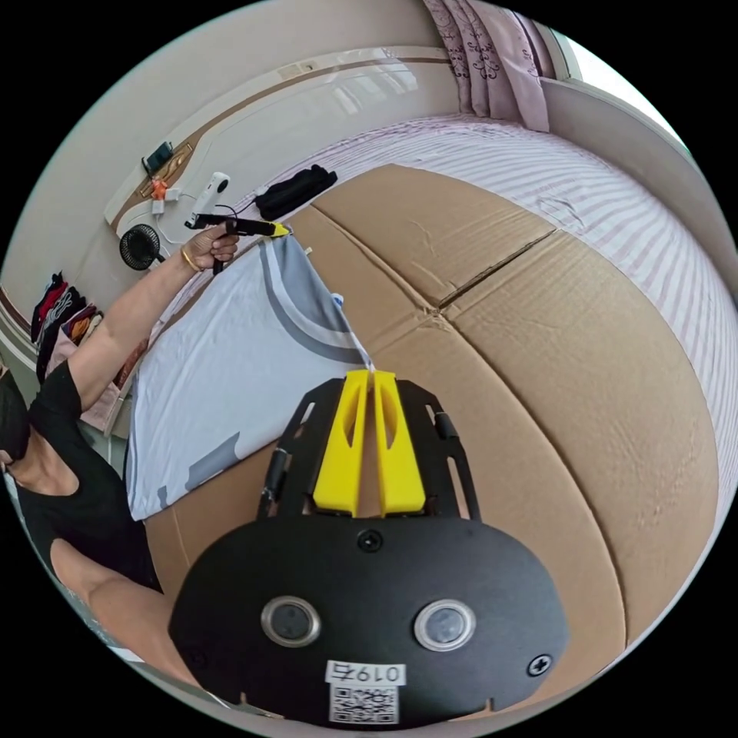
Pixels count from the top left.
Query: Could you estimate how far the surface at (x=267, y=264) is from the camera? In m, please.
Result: 0.363 metres.
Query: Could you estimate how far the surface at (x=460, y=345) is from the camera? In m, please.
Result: 0.198 metres.
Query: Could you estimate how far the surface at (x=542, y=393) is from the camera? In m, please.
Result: 0.157 metres.
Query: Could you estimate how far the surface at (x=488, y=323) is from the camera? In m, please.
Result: 0.196 metres.
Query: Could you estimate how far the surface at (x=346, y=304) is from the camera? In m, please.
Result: 0.265 metres.
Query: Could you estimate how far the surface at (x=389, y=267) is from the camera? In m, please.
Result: 0.266 metres.
